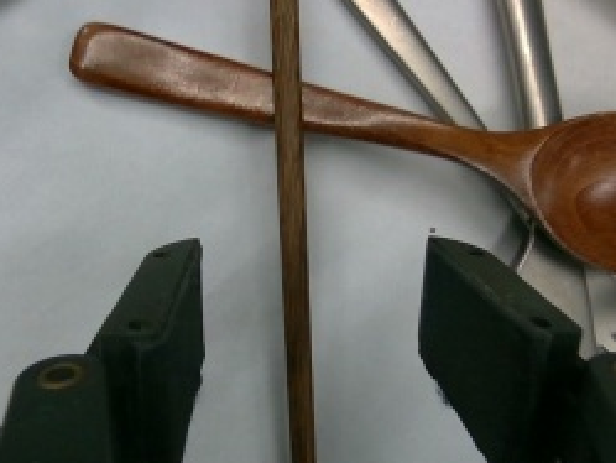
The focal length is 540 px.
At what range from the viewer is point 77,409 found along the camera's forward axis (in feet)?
0.191

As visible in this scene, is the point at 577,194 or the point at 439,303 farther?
the point at 577,194

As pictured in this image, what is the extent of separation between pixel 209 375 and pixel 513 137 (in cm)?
9.7

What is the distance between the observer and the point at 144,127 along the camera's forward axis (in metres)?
0.137

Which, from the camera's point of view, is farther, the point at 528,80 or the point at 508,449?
the point at 528,80

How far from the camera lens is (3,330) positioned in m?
0.127

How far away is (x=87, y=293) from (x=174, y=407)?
7.0 centimetres

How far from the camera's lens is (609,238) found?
13.7 centimetres

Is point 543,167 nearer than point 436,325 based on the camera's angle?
No

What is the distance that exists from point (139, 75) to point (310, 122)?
0.044 metres

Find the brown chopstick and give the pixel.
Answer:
(290, 268)

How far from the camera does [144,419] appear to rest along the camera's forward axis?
6.8 centimetres

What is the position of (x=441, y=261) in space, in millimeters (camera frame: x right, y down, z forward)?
(23, 5, 97)

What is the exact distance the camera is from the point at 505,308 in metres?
0.079

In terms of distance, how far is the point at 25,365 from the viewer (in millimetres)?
127

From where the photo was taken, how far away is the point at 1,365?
12.6 cm

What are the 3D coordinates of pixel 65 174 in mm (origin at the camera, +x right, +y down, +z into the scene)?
(-62, -14, 133)
